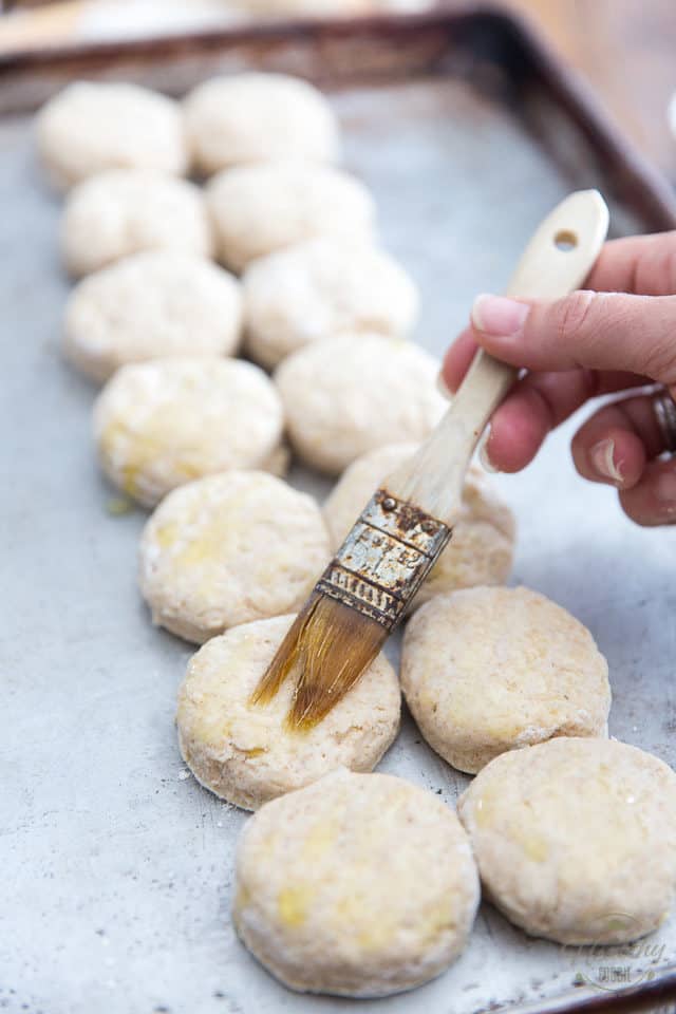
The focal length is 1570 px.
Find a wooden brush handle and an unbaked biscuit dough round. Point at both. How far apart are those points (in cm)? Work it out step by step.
Wooden brush handle: pixel (495, 377), depth ≈ 43.5 cm
Unbaked biscuit dough round: pixel (355, 885), depth ≈ 36.4 cm
Gap in the image plane ≈ 13.0 cm
Depth gap = 43.5 - 36.4 = 7.1 cm
Straight-line distance = √(gap in the image plane² + depth gap²) = √(13.0² + 7.1²) = 14.8 cm
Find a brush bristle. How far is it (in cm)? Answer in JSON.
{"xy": [321, 658], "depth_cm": 40.3}
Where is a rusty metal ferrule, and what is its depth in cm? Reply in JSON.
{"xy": [385, 559], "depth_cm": 40.7}
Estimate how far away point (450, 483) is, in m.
0.421
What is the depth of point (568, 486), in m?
0.507
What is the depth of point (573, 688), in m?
0.414
